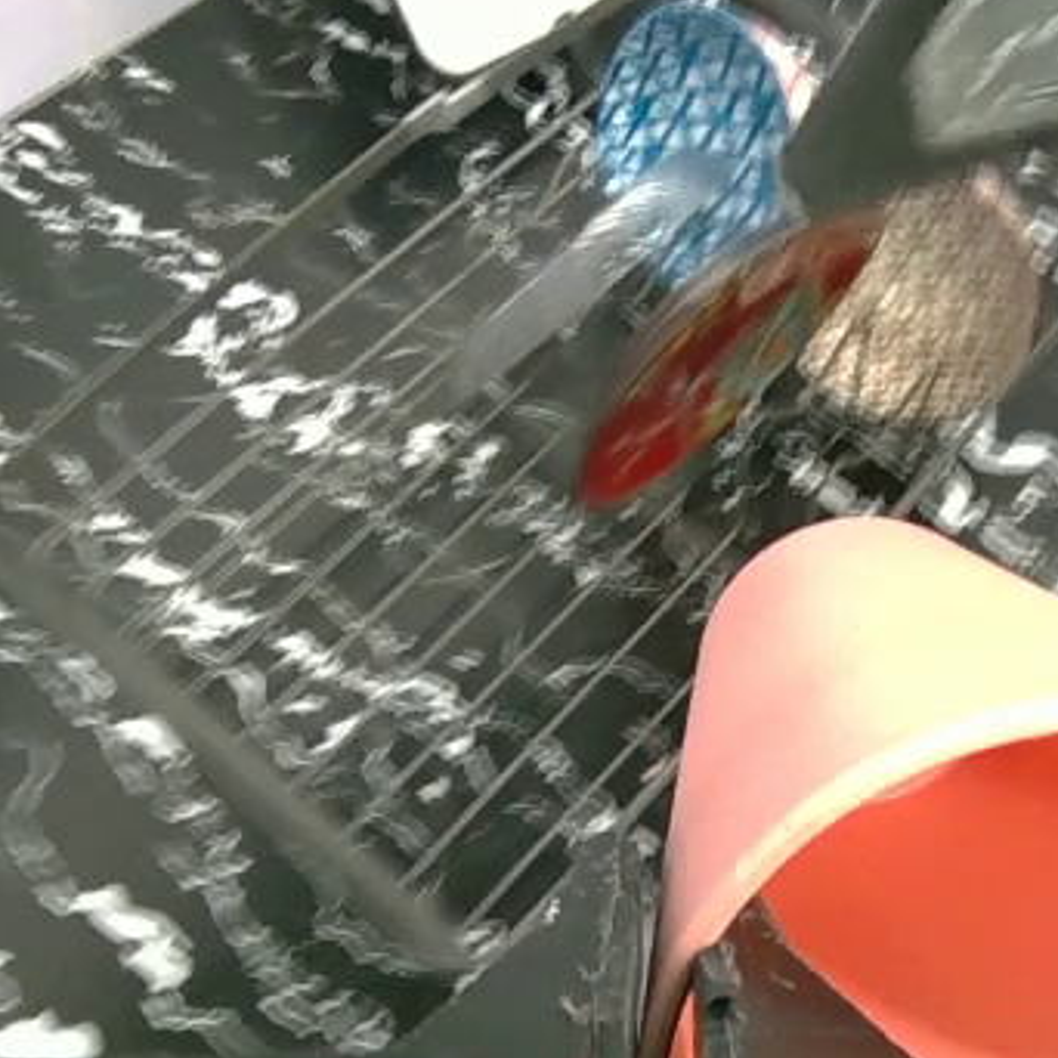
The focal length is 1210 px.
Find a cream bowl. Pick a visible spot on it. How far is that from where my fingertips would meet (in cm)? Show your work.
Where the fingertips would meet: pixel (675, 867), depth ≈ 14.9 cm
Cream bowl: pixel (935, 279), depth ≈ 51.8 cm
Forward = object depth - fingertip depth = 51.8 - 14.9 = 36.9 cm
Right of the fingertips ≈ 10.7 cm
Down from the fingertips ≈ -20.5 cm
Total distance = sqrt(forward^2 + right^2 + down^2) = sqrt(36.9^2 + 10.7^2 + (-20.5)^2) = 43.5 cm
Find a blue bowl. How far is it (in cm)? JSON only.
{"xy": [706, 100], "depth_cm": 51.4}
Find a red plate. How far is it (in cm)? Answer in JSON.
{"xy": [719, 378], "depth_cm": 49.3}
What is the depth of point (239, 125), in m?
0.637
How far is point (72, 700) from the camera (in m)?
0.501
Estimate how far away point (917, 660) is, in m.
0.125
